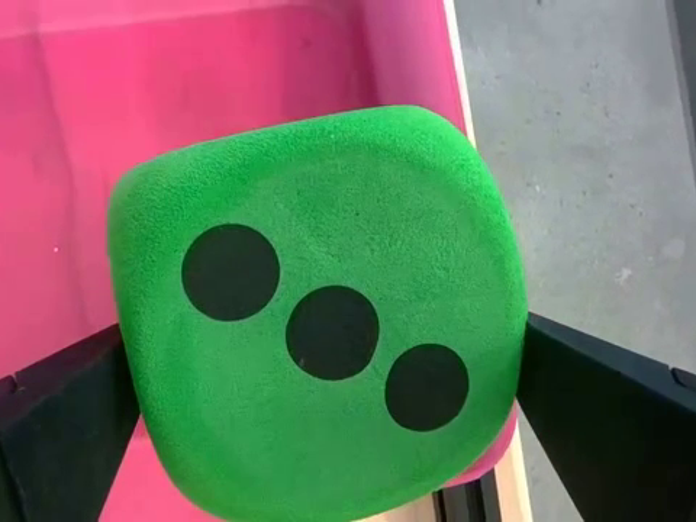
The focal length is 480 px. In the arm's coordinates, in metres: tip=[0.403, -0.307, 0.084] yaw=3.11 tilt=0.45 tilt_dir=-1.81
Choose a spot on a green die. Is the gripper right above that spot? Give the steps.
Green die: pixel (313, 251)
Spot straight below the gripper: (340, 339)
Gap right in the picture ≈ -0.010 m
Gap up in the picture ≈ 0.018 m
Picture right, in the arm's axes = (cos(yaw), sin(yaw)) = (cos(3.11), sin(3.11)) = (-1.000, 0.032)
Picture up, in the arm's axes = (-sin(yaw), cos(yaw)) = (-0.032, -1.000)
Move = gap right · picture right + gap up · picture up = -0.010 · (-1.000, 0.032) + 0.018 · (-0.032, -1.000) = (0.009, -0.018) m
New position = tip + move = (0.403, -0.307) + (0.009, -0.018) = (0.412, -0.325) m
Distance to move = √(0.009² + (-0.018)²) = 0.02012 m
Lined up (within 0.02 m)? 0.02012 ≥ 0.02, so no
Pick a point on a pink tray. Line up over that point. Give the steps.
Pink tray: pixel (7, 99)
Spot straight below the gripper: (340, 339)
Gap right in the picture ≈ -0.117 m
Gap up in the picture ≈ 0.087 m
Picture right, in the arm's axes = (cos(yaw), sin(yaw)) = (cos(3.11), sin(3.11)) = (-1.000, 0.032)
Picture up, in the arm's axes = (-sin(yaw), cos(yaw)) = (-0.032, -1.000)
Move = gap right · picture right + gap up · picture up = -0.117 · (-1.000, 0.032) + 0.087 · (-0.032, -1.000) = (0.114, -0.091) m
New position = tip + move = (0.403, -0.307) + (0.114, -0.091) = (0.517, -0.398) m
Distance to move = √(0.114² + (-0.091)²) = 0.146 m
Already lined up (within 0.02 m)? 0.146 ≥ 0.02, so no
